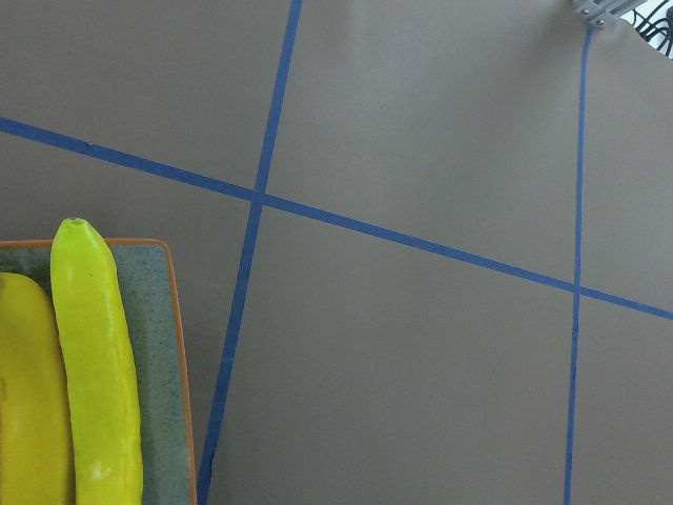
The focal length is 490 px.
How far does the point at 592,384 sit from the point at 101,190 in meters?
0.56

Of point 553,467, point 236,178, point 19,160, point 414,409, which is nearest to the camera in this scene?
point 19,160

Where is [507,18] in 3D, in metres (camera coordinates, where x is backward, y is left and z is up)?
(-0.588, -0.206, 0.285)

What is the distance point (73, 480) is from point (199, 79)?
1.010 ft

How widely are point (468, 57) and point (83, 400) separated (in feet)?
1.65

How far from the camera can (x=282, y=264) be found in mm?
422

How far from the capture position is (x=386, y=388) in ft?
1.48

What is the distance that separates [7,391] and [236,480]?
184 millimetres

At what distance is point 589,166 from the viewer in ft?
2.04

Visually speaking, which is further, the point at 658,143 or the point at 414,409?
the point at 658,143

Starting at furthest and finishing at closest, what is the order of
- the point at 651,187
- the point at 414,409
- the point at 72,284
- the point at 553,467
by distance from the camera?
the point at 651,187, the point at 553,467, the point at 414,409, the point at 72,284

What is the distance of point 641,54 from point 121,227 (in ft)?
2.46

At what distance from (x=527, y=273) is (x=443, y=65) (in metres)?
0.25

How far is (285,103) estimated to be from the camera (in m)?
0.44

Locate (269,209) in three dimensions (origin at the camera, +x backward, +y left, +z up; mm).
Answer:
(-423, 58, 39)

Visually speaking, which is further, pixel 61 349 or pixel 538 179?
pixel 538 179

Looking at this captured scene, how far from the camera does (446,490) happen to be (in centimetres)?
46.7

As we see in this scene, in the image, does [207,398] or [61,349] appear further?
[207,398]

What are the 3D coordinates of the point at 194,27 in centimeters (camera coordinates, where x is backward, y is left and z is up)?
(-41.3, 12.1, 19.2)

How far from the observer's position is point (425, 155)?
1.660 ft

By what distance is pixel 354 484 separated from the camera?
1.400 ft

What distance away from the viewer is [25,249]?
29.0 cm

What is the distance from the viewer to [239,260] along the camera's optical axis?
405 millimetres
